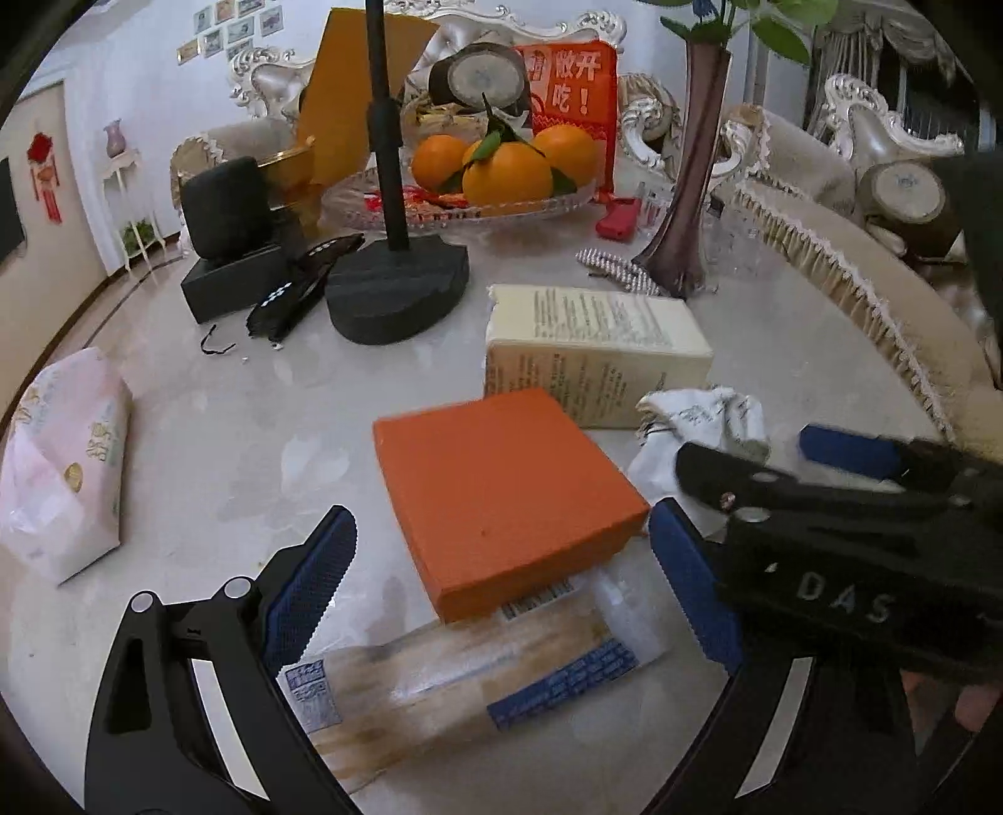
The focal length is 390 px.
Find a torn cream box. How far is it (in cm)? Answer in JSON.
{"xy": [597, 352], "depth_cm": 14.5}
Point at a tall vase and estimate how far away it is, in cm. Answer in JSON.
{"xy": [670, 259], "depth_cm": 25.3}
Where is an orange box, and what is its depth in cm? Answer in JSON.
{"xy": [506, 502], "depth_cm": 10.8}
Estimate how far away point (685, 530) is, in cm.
8.2
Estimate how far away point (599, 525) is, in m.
0.102
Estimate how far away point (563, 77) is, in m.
0.319
